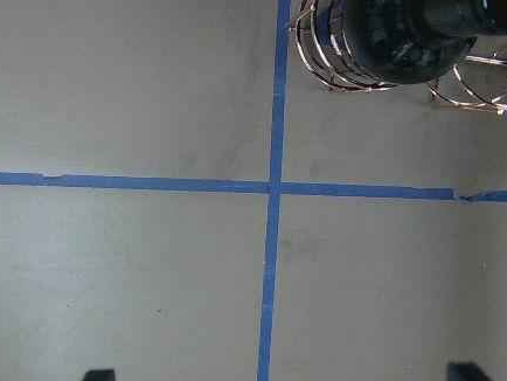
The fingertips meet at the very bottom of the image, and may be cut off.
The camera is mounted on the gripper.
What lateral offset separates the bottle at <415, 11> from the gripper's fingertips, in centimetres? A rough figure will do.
7 to the right
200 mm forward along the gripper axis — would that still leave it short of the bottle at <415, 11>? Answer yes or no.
no
